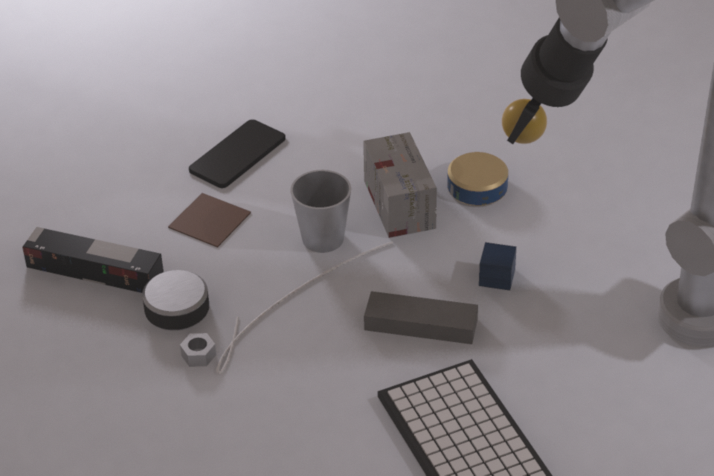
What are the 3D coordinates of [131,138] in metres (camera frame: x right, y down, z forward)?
(-0.332, -0.146, 2.426)

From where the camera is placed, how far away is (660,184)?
2.325 meters

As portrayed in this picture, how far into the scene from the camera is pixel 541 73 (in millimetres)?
2029

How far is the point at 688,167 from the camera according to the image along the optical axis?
7.713ft

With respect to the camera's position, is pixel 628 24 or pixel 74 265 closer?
pixel 74 265

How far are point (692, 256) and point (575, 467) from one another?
0.297 m

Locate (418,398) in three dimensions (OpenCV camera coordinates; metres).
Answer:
(0.075, 0.195, 2.008)

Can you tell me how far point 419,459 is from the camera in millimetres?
1944

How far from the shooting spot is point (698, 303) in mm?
2063

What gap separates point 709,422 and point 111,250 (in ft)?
2.637

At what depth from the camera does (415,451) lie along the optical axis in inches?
76.78

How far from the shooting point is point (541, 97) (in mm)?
2055

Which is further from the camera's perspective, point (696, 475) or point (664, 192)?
point (664, 192)

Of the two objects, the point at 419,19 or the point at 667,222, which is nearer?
the point at 667,222

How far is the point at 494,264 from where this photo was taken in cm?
214.6

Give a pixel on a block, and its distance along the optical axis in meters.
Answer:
(497, 266), 2.145 meters

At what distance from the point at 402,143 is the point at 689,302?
1.528ft

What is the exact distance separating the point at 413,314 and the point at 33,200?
0.595 m
